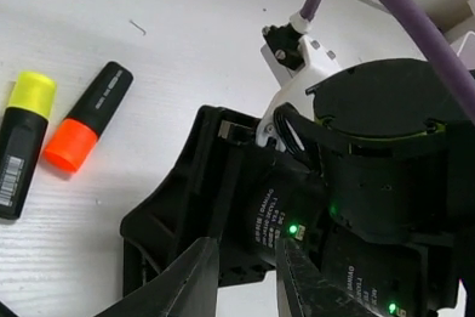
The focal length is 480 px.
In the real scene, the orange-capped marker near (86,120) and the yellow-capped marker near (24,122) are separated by 4 centimetres, point to point.
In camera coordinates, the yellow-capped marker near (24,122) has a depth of 31 centimetres.
